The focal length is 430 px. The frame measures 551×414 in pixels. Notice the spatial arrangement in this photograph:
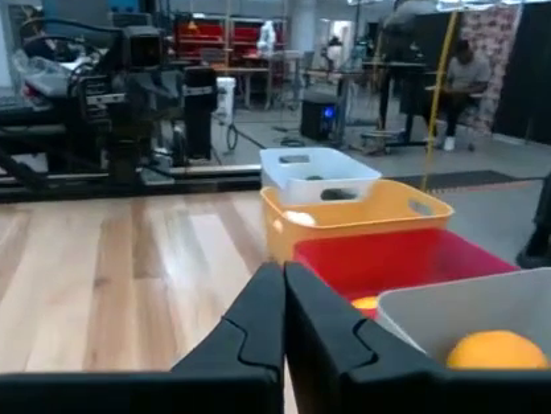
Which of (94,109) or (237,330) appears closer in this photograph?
(237,330)

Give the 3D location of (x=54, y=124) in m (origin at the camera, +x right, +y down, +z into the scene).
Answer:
(-0.532, -0.197, 0.990)

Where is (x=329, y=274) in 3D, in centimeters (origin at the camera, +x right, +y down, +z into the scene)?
(5.5, 7.0, 44.9)

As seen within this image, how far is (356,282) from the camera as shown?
46.5cm

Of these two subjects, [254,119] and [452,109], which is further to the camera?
[452,109]

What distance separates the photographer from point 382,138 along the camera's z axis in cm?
507.9

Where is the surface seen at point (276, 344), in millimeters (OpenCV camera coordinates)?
(0, 21, 67)

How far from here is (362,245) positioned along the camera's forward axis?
453mm

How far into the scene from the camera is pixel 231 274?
0.494 m

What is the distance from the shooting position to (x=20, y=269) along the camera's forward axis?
1.535ft

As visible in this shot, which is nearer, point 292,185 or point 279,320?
point 279,320

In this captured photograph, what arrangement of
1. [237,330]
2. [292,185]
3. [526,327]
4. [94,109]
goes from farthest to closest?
[292,185], [94,109], [526,327], [237,330]

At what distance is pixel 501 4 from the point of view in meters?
5.279

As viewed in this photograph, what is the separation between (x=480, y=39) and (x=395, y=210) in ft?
18.926

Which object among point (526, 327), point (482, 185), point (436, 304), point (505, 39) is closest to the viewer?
point (436, 304)

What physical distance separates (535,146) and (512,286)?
6.289 meters

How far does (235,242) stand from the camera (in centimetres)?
57.4

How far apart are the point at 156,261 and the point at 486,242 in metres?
2.718

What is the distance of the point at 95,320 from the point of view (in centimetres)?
38.9

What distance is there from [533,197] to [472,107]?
231.8 centimetres

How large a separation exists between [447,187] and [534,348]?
3.899 meters

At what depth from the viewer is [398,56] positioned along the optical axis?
507.5cm

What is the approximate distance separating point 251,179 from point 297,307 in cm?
73.4
